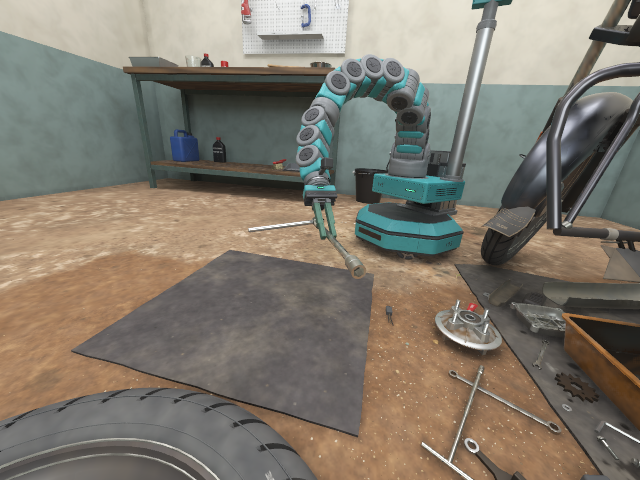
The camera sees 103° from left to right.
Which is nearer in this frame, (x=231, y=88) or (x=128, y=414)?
(x=128, y=414)

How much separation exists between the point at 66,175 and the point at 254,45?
5.928 ft

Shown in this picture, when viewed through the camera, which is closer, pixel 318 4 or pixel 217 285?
pixel 217 285

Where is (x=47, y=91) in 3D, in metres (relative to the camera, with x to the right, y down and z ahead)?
(-1.840, -1.003, 1.729)

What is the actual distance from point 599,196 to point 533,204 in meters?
2.157

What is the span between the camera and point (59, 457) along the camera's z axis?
298 millimetres

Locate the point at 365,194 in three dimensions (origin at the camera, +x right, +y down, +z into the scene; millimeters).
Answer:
(373, -373, 2101)

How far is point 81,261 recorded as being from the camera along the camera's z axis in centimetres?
90.0

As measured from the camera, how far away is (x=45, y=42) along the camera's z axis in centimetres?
169.0

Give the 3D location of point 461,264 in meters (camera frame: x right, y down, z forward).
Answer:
(0.578, 0.100, 1.046)

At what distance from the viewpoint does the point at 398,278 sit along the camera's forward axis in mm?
913

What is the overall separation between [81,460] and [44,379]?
0.901 ft

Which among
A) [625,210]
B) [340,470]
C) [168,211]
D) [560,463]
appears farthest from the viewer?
[625,210]

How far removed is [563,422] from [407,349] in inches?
10.69

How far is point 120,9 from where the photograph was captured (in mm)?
2126

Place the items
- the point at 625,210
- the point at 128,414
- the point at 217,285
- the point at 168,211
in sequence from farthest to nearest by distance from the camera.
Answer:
the point at 625,210 → the point at 168,211 → the point at 217,285 → the point at 128,414

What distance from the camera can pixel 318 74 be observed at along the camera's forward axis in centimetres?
165.6

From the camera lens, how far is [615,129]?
27.84 inches

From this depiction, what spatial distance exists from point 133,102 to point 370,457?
307.5 centimetres

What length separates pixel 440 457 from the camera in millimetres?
377

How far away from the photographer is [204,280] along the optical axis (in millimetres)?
816

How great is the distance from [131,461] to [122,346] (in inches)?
12.13
